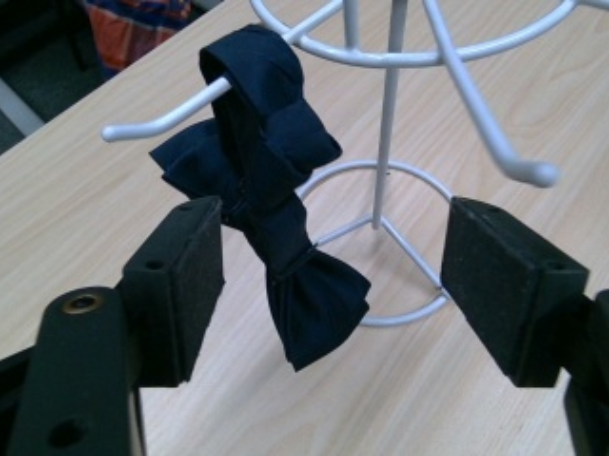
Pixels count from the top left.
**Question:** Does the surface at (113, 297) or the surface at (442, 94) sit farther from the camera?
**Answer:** the surface at (442, 94)

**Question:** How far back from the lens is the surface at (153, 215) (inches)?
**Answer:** 13.0 in

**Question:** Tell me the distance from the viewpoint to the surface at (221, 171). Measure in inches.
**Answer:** 5.6 in

